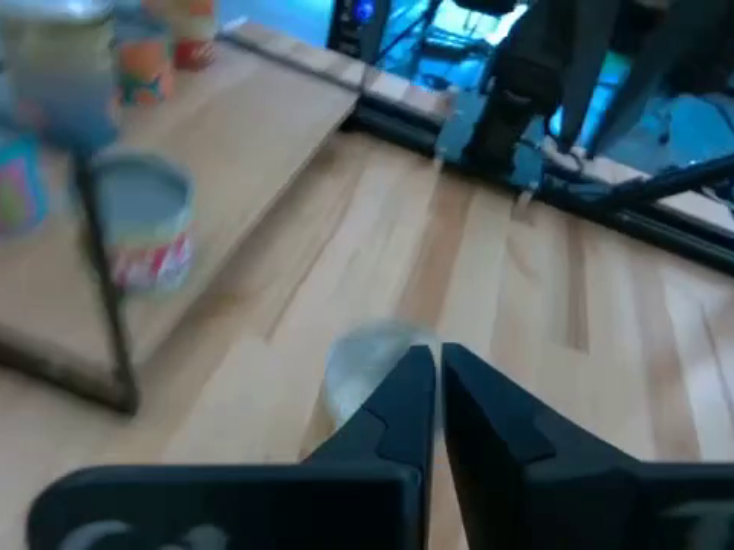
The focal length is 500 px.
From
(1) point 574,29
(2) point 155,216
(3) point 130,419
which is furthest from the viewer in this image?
(3) point 130,419

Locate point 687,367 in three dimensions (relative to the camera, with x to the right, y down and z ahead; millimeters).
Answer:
(290, 84, 431)

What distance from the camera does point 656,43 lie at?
169mm

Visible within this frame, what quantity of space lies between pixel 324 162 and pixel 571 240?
0.917 feet

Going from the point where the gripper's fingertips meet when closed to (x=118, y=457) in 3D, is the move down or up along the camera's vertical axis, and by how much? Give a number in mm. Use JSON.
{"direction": "down", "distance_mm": 79}

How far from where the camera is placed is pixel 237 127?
0.450 meters

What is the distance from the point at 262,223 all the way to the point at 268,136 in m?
0.083

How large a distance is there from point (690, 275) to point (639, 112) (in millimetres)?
448

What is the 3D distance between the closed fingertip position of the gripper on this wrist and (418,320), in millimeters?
289

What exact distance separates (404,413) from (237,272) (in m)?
0.334

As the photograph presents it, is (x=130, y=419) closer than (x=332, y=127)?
Yes

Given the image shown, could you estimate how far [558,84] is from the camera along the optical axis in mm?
483

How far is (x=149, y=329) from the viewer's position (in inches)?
11.11

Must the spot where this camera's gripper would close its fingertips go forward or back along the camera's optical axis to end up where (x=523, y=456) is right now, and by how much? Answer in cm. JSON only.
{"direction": "back", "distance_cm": 5.0}

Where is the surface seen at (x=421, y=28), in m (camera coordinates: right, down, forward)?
(0.306, -1.383, 2.766)

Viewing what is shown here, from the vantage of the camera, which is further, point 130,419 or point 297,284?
point 297,284

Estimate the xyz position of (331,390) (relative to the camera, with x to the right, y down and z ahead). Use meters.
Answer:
(-0.024, 0.077, 0.332)

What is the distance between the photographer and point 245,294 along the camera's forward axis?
0.375 metres

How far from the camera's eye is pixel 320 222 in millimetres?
454

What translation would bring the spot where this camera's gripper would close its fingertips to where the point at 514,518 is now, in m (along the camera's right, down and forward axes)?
(0.003, 0.010, -0.049)

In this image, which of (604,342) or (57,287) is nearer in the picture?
(57,287)

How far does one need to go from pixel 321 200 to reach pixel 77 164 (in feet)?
1.034

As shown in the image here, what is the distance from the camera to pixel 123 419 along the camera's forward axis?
28.8 centimetres

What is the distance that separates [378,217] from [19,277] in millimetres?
290

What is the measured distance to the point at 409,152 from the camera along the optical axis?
583 mm

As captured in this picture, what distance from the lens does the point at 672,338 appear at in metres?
0.456

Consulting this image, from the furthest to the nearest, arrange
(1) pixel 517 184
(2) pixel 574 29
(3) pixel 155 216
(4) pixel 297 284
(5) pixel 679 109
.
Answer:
(5) pixel 679 109
(1) pixel 517 184
(4) pixel 297 284
(3) pixel 155 216
(2) pixel 574 29
